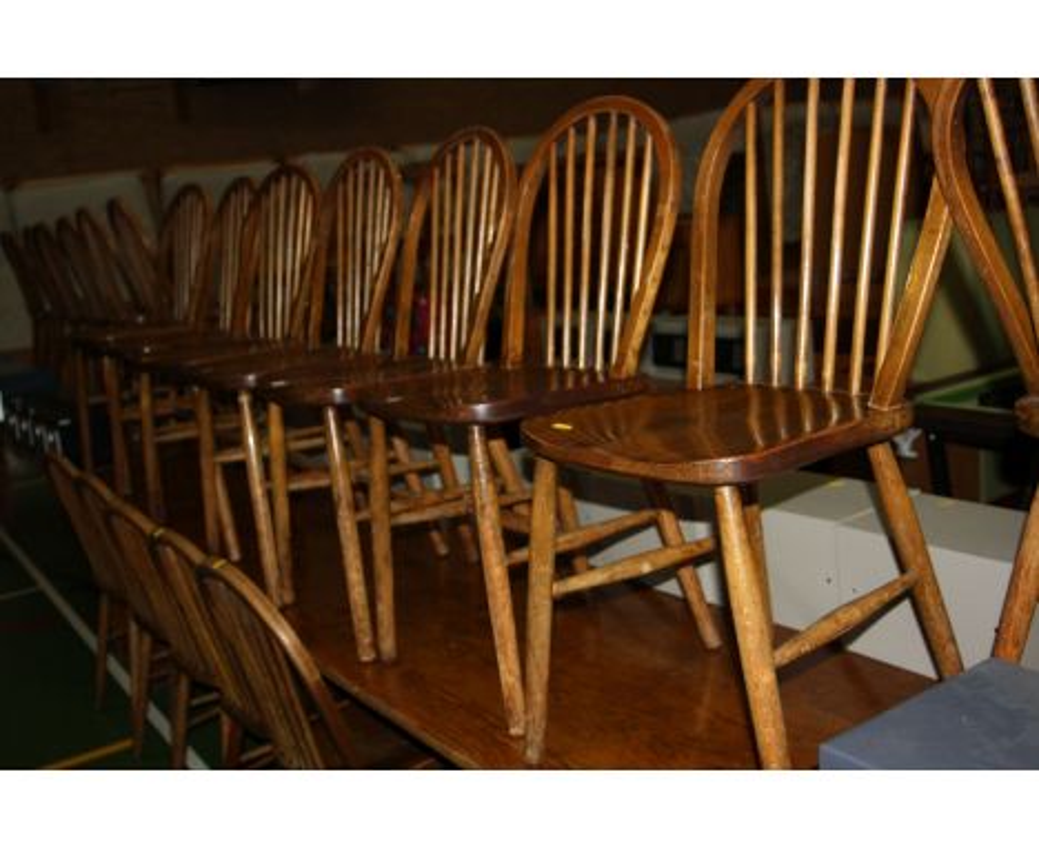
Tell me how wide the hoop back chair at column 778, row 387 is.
0.49 m.
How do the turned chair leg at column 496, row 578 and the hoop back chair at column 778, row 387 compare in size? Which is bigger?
The hoop back chair.
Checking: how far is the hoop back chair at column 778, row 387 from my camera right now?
2.36 m.
